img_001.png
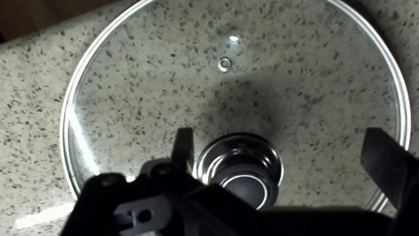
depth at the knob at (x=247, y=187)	19.7 cm.
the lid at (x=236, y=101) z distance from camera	23.7 cm.
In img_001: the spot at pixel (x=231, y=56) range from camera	22.4 cm.
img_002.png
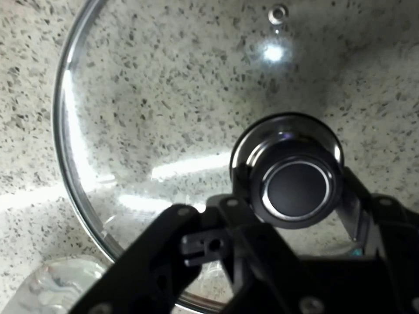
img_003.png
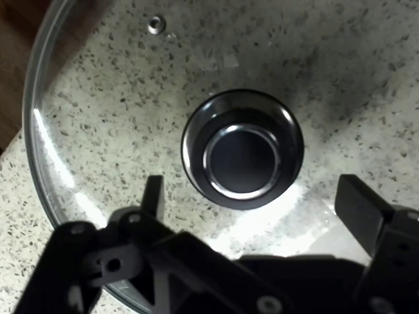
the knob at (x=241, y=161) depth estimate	13.9 cm.
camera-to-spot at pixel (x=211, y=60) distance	18.6 cm.
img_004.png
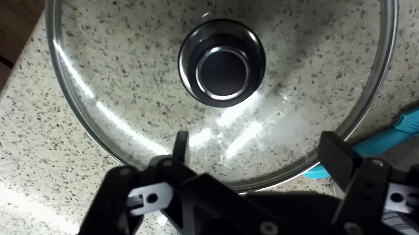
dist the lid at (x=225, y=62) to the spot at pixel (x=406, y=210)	11.7 cm.
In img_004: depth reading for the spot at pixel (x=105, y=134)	22.6 cm.
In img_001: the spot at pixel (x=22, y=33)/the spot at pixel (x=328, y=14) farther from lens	The spot at pixel (x=22, y=33).
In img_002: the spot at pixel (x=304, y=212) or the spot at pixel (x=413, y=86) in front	The spot at pixel (x=304, y=212).
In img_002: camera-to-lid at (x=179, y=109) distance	21.0 cm.
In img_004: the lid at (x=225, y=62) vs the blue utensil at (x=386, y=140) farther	The blue utensil.
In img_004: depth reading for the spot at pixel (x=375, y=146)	22.0 cm.
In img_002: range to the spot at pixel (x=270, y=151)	14.3 cm.
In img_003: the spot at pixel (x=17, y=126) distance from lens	108.6 cm.
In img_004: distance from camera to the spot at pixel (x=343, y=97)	21.1 cm.
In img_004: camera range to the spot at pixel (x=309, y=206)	9.0 cm.
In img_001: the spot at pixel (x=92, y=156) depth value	25.6 cm.
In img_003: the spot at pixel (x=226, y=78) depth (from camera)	18.7 cm.
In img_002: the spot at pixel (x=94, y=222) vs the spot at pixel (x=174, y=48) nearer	The spot at pixel (x=174, y=48).
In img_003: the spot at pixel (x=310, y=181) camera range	19.6 cm.
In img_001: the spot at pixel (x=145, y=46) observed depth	22.1 cm.
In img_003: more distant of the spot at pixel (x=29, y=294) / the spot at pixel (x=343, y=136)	The spot at pixel (x=343, y=136).
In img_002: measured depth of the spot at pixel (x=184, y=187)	23.8 cm.
